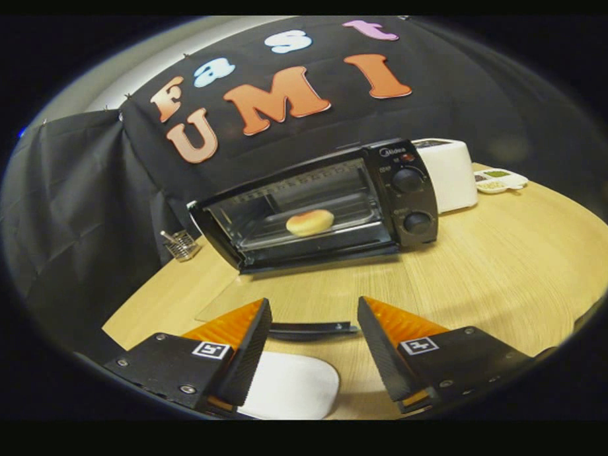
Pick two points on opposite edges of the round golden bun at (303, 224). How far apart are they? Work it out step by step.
Physical size ~ 7.3 cm
Edges: (287, 229), (333, 217)
Size in pixels = sqrt((333 - 287)**2 + (229 - 217)**2) = 48 px
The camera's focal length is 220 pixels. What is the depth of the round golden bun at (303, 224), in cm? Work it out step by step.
Depth = focal length * physical size / size in pixels = 220 * 7.3 / 48 = 33.5 cm
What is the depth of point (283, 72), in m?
0.617
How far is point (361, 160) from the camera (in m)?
0.222
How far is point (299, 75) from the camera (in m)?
0.622
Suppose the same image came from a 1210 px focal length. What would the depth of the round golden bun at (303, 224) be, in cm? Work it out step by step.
Depth = focal length * physical size / size in pixels = 1210 * 7.3 / 48 = 184.0 cm
